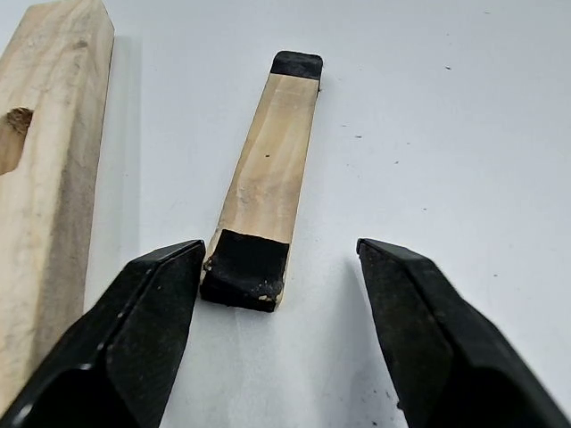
The crossbar at pixel (x=268, y=170) — depth in centimeters? Leave out the unit. 10.9
Please tell me whether the surface at (x=143, y=118) or the surface at (x=34, y=209) is farther from the camera. surface at (x=143, y=118)
Which has the larger distance to the camera, the surface at (x=396, y=141) or the surface at (x=23, y=280)? surface at (x=396, y=141)
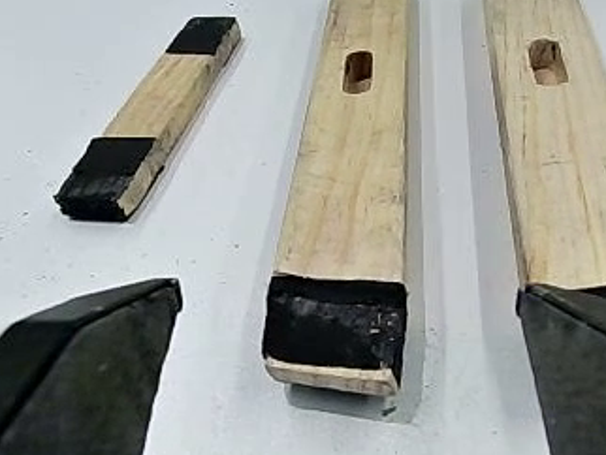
The surface at (x=132, y=307) — depth in centimeters? Leave out the unit. 8.6
Please tell me whether the leg at pixel (x=347, y=149) or the surface at (x=544, y=352) is farther from the camera. leg at pixel (x=347, y=149)
Which has the larger distance to the camera, the surface at (x=437, y=237) or the surface at (x=477, y=367)? surface at (x=437, y=237)
